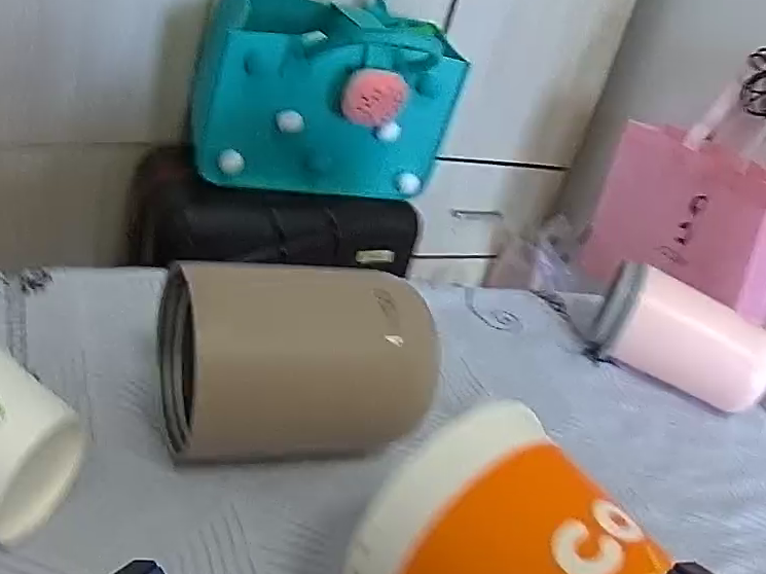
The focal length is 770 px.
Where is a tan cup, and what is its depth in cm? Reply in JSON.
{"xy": [296, 378], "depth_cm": 27.7}
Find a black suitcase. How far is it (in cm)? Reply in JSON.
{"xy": [276, 234], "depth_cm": 86.5}
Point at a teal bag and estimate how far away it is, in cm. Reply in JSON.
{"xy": [327, 105], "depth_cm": 80.4}
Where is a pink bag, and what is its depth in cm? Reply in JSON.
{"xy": [687, 218], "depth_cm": 102.4}
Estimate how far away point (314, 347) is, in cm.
27.9
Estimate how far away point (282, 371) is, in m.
0.27
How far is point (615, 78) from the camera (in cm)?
123.6
